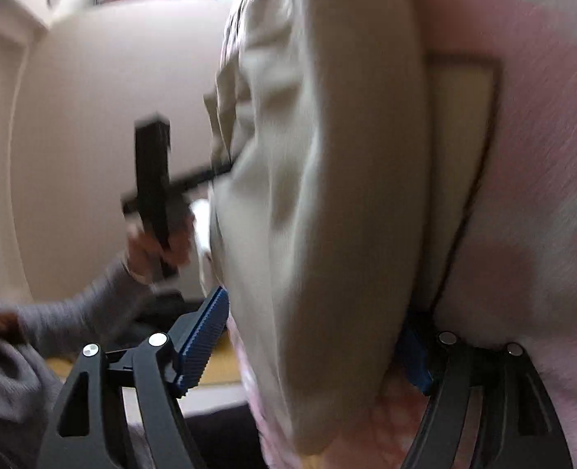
Please tell me the depth of point (84,198) as seen from the camera.
1.47 metres
hey which is further back, point (126,86) or point (157,197)
point (126,86)
Guess how far point (161,342) is from the lens.
0.07 metres
Is point (153,33) less than 3 metres out from the lens? Answer yes or no.
yes
Compare the depth of point (211,177) and point (160,100); which is closer to the camera?
point (211,177)
